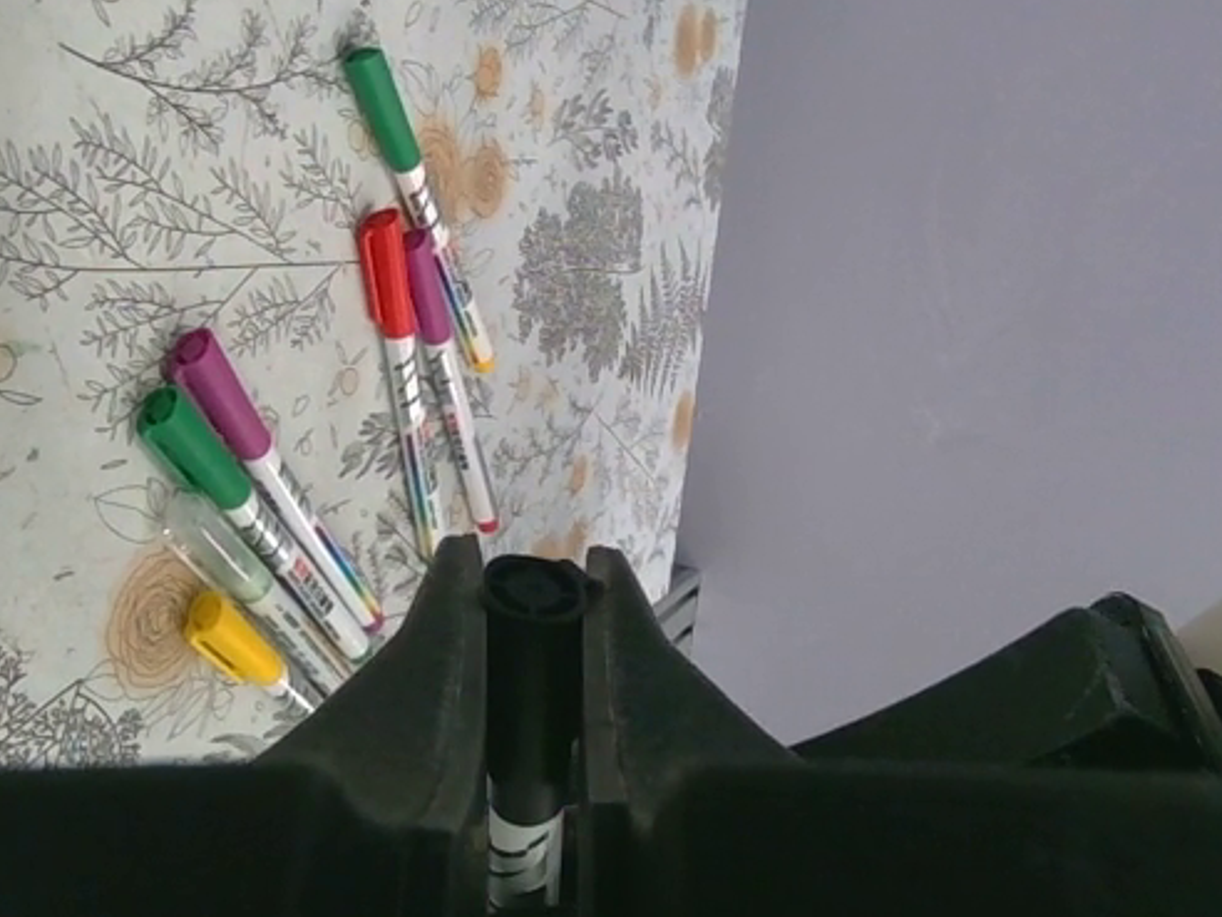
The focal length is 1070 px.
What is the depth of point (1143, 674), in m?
0.146
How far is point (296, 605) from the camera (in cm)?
32.7
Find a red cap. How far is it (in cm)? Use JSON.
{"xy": [381, 254], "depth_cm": 33.8}
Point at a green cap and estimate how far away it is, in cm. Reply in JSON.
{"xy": [366, 68], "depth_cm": 31.3}
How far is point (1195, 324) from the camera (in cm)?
64.6
